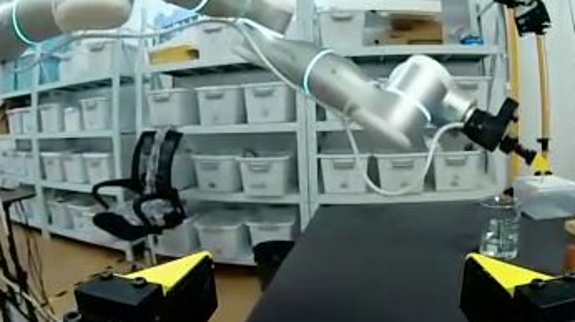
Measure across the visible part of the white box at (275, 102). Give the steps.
Actual size: about 30.1 cm
Opposite edges: (245, 104), (295, 101)
Size in the image = sqrt((295 - 245)^2 + (104 - 101)^2) = 50 px
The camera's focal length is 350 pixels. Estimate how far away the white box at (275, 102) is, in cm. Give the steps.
Depth = focal length * actual size / size in the image = 350 * 30.1 / 50 = 210.7 cm
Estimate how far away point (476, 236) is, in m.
0.548
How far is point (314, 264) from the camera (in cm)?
47.1
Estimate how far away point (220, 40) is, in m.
2.039
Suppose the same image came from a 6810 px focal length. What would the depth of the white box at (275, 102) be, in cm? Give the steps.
Depth = focal length * actual size / size in the image = 6810 * 30.1 / 50 = 4099.6 cm
